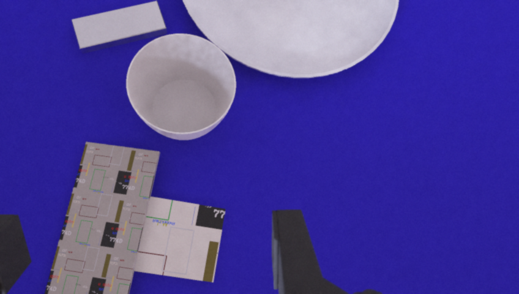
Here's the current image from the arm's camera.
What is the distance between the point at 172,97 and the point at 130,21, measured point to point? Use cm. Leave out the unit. 9.5
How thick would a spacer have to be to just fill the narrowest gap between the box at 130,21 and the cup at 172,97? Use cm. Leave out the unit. 5.2
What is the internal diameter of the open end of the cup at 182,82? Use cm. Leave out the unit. 9.6
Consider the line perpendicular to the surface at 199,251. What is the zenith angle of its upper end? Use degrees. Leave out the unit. 0
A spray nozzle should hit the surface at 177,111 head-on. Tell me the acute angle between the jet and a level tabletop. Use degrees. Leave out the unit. 90
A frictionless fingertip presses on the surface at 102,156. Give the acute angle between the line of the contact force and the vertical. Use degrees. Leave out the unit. 11
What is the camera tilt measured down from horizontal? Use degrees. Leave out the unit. 73
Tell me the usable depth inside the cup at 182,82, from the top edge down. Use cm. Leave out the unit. 7.1
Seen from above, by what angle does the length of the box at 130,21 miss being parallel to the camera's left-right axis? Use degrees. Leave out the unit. 20
